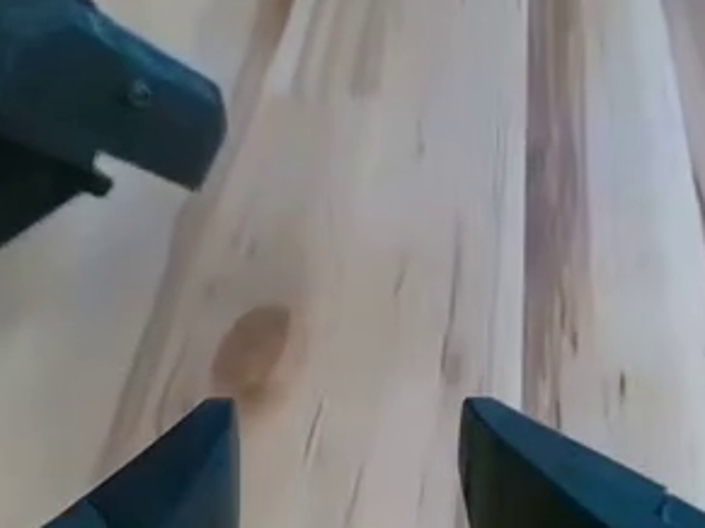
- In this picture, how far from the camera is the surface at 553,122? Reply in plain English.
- From the lens, the surface at 553,122 is about 24.4 centimeters away.
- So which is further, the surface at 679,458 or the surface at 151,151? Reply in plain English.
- In this photo, of the surface at 679,458 and the surface at 151,151, the more distant one is the surface at 679,458.
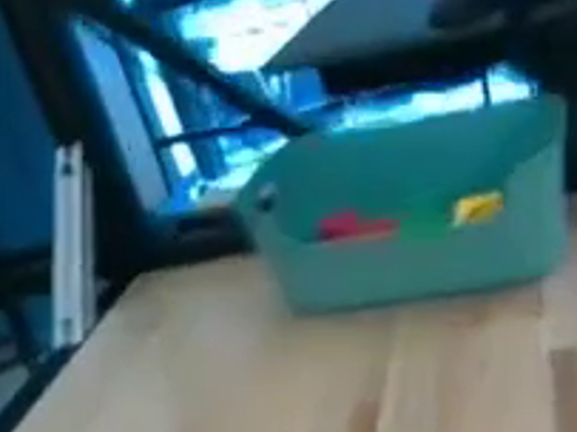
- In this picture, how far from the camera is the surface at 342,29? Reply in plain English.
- From the lens, the surface at 342,29 is about 111.0 centimeters away.
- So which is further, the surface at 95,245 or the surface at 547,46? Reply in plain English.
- In this photo, of the surface at 95,245 and the surface at 547,46, the more distant one is the surface at 95,245.
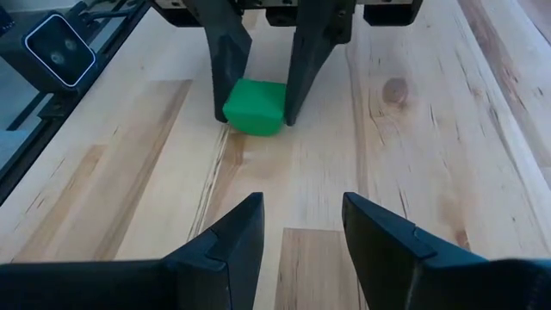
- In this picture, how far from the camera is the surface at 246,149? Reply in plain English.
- From the lens, the surface at 246,149 is about 17.9 centimeters away.
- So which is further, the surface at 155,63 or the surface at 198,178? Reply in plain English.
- In this photo, of the surface at 155,63 and the surface at 198,178, the more distant one is the surface at 155,63.
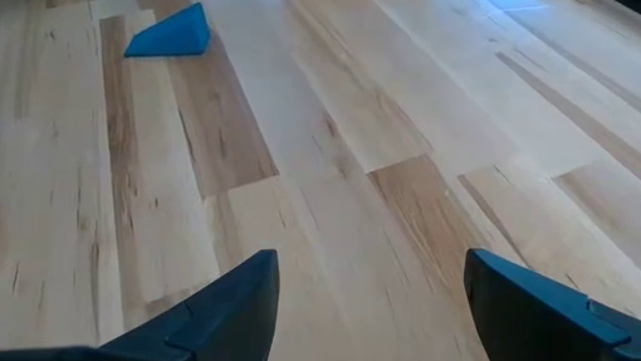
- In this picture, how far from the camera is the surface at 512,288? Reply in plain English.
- From the lens, the surface at 512,288 is about 8.0 centimeters away.
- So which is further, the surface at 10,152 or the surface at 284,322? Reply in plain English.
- In this photo, of the surface at 10,152 and the surface at 284,322, the more distant one is the surface at 10,152.
